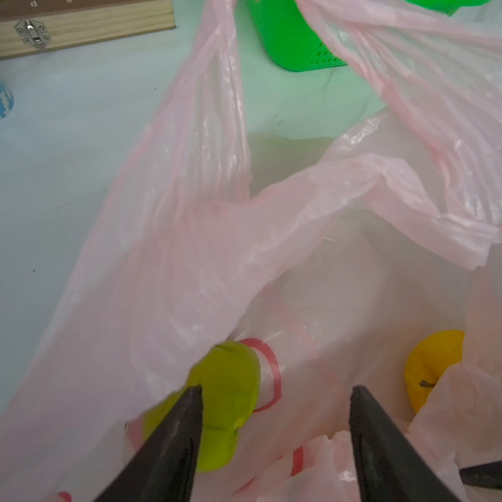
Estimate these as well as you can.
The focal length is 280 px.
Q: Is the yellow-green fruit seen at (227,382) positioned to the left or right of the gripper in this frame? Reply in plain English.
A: Aligning the TCP with the yellow-green fruit seen at (227,382) requires a shift to the left.
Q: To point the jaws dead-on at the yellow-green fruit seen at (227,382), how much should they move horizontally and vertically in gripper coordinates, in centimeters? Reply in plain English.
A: To line the gripper up with the yellow-green fruit seen at (227,382) in its own frame, it should move 2.6 cm left and 4.7 cm down.
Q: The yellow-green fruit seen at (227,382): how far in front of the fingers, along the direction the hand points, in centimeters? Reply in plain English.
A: Only counting the approach direction, the yellow-green fruit seen at (227,382) is forward of the fingertip plane by 4.7 cm.
